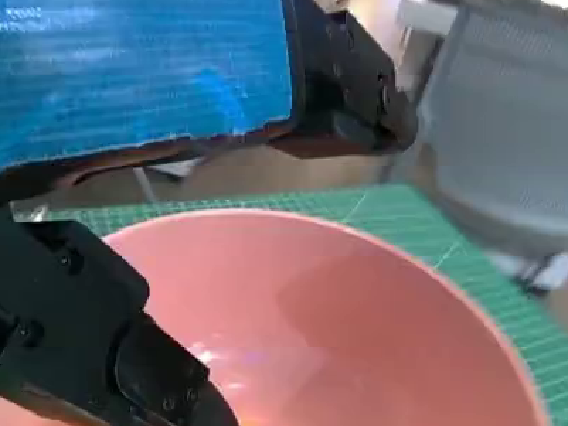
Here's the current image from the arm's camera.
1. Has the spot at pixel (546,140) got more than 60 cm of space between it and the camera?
Yes
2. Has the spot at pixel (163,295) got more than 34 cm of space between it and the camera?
No
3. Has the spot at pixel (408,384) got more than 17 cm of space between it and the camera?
Yes
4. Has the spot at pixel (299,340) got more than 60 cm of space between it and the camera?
No
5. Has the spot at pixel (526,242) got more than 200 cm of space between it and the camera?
No
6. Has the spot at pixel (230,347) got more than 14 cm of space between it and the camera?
Yes
